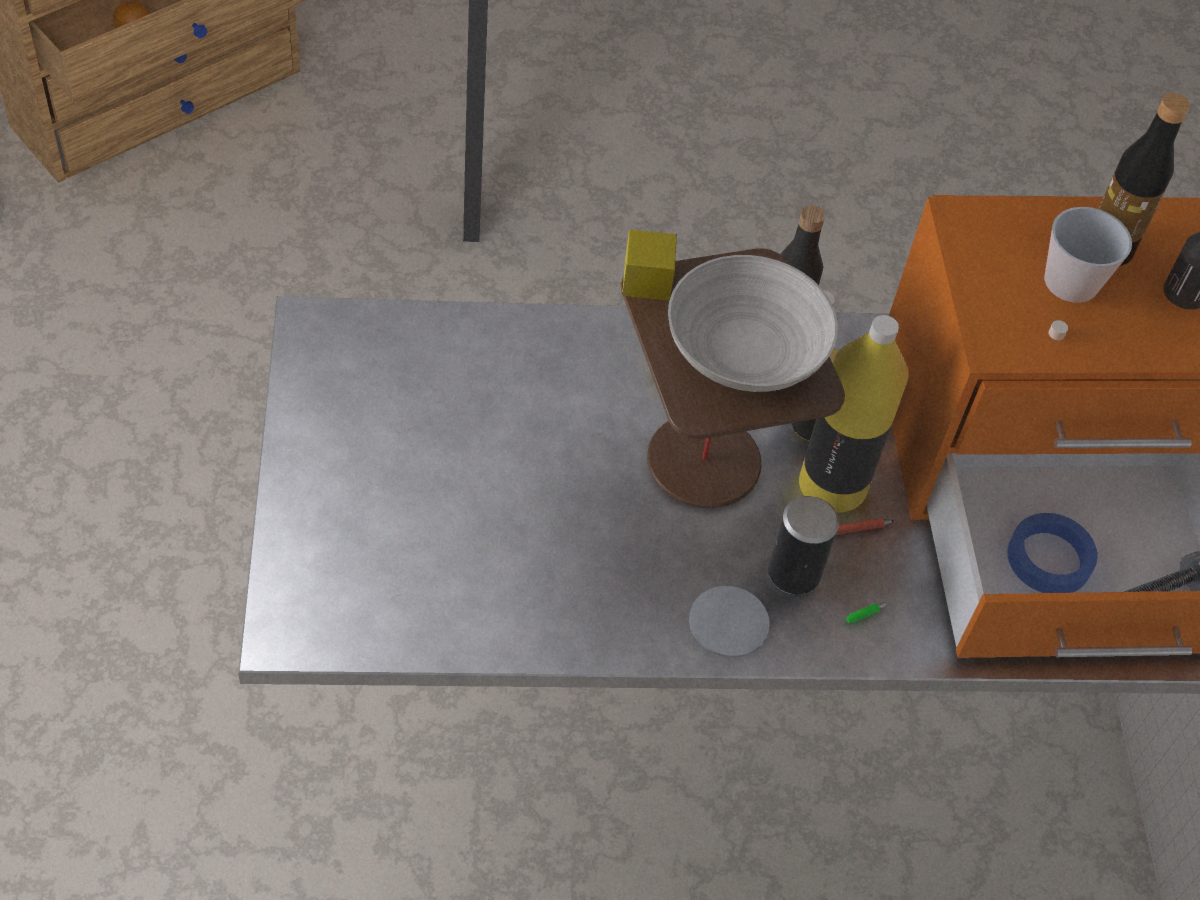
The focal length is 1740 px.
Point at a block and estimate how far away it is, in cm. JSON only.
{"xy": [649, 264], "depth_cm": 199.4}
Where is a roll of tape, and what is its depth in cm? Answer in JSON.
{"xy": [1063, 531], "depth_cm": 215.6}
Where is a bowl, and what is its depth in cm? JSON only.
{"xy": [752, 322], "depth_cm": 202.3}
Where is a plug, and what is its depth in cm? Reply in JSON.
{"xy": [865, 612], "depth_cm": 208.4}
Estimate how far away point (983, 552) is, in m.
2.144
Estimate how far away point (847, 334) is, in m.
2.355
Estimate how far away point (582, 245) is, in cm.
361.4
